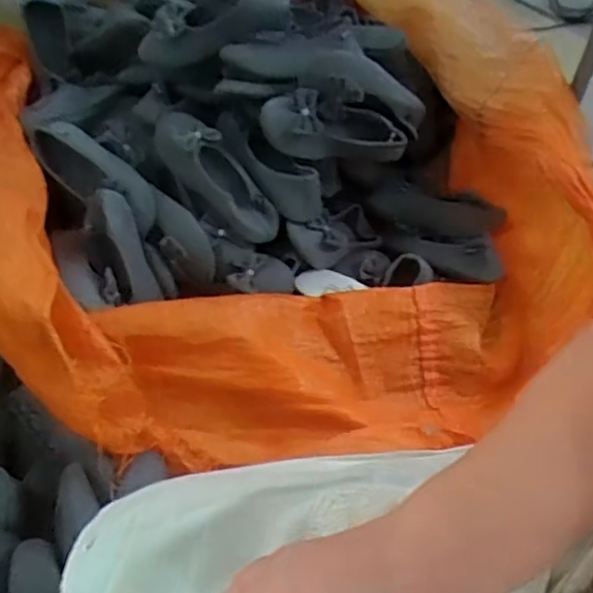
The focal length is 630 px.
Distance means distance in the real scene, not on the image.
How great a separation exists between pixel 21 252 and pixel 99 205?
0.23 metres

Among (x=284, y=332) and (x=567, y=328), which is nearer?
(x=284, y=332)

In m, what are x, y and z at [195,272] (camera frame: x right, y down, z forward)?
(-0.151, -0.036, 0.942)

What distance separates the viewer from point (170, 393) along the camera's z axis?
0.83m

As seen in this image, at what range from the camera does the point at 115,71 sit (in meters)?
1.33

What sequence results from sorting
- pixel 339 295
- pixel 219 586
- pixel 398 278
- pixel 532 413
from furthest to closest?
pixel 398 278
pixel 339 295
pixel 219 586
pixel 532 413

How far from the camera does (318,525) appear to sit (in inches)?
14.03

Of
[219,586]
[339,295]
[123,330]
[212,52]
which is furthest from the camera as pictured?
[212,52]

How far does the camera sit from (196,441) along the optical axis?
2.585 feet

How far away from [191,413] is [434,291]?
38.6cm

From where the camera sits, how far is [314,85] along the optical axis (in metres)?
0.97

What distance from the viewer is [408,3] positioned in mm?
1387

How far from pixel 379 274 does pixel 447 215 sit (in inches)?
8.00

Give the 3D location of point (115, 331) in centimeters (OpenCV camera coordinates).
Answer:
(-22.7, 4.3, 79.0)

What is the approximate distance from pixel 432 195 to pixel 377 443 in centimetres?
51.4

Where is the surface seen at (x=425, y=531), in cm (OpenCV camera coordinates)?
(5.5, 10.1, 27.0)

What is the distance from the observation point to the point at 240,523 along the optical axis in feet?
1.16

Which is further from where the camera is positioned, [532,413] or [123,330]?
[123,330]

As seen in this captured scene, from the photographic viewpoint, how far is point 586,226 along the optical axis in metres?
0.97

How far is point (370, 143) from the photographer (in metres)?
1.00

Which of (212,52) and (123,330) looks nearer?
(123,330)

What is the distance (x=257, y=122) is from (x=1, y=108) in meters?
0.48

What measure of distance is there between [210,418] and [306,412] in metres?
0.13
